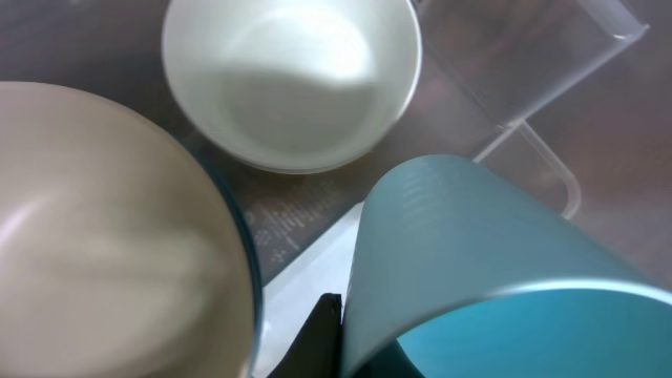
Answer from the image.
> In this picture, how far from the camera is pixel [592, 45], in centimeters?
25 centimeters
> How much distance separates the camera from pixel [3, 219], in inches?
6 inches
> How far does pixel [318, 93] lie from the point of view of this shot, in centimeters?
20 centimeters
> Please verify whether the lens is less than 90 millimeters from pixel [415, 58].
nope
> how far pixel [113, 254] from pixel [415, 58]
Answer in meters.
0.19 meters
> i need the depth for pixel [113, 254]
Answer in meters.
0.18 meters
